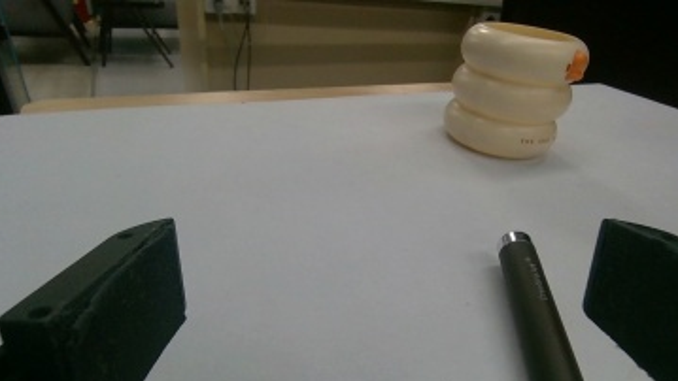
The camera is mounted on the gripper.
Q: Planning a pinch grasp on the cup located at (x=516, y=72): how wide is it?
A: about 9.9 centimetres
